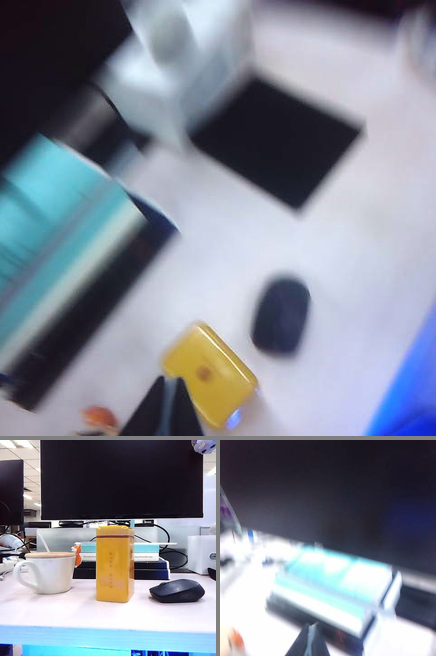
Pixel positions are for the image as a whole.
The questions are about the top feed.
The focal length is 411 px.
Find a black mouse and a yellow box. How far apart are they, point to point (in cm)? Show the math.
Black mouse: at (280, 315), depth ≈ 50.1 cm
Yellow box: at (210, 374), depth ≈ 37.2 cm
Gap across the image ≈ 8.8 cm
Depth gap = 50.1 - 37.2 = 12.9 cm
Distance = √(gap across the image² + depth gap²) = √(8.8² + 12.9²) = 15.6 cm
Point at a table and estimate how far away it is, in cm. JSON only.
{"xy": [367, 235], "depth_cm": 54.5}
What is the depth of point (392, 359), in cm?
47.9
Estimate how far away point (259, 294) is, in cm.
53.2
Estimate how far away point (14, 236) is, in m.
0.500
